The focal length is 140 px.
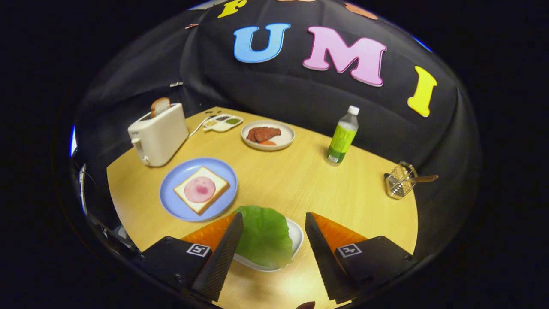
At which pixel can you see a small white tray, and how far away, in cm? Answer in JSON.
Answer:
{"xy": [295, 235], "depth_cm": 22.8}

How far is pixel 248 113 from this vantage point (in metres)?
0.721

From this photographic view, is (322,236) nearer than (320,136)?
Yes

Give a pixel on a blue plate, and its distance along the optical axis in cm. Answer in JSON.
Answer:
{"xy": [171, 201], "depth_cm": 24.6}

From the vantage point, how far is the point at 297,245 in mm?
211

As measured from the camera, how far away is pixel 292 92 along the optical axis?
587 mm

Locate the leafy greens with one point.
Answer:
(266, 233)

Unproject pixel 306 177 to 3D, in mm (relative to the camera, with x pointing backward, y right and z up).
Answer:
(-378, 75, -53)

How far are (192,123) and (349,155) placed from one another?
28.85 inches

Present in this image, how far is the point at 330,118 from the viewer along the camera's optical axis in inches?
23.48

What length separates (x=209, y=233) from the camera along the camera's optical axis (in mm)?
91

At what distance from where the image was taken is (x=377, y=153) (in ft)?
1.966

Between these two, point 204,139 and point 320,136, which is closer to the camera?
point 204,139

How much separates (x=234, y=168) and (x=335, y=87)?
539 mm

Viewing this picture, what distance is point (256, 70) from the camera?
56.6 centimetres

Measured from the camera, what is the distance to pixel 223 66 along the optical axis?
0.604 m

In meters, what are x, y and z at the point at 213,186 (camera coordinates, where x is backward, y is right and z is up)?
(-0.288, -0.147, -0.068)

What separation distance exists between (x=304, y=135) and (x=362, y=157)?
0.260 meters

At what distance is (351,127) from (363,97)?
283mm

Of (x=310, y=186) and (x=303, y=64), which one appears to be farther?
(x=303, y=64)
